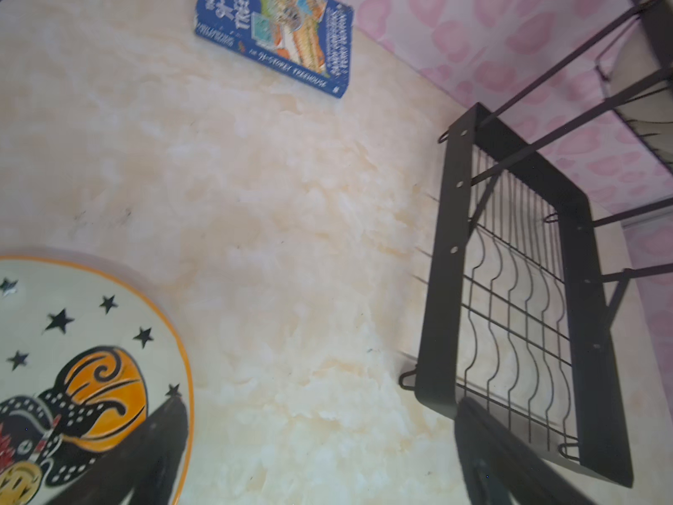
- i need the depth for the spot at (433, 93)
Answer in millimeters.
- It's 527 millimeters away.
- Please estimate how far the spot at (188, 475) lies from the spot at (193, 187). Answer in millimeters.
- About 227 millimeters apart.
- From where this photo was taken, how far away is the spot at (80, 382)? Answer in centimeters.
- I'd estimate 18.3 centimeters.
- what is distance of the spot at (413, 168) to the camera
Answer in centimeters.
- Its depth is about 43.5 centimeters.
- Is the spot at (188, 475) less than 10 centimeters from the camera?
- Nope
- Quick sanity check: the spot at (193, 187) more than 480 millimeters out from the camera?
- Nope
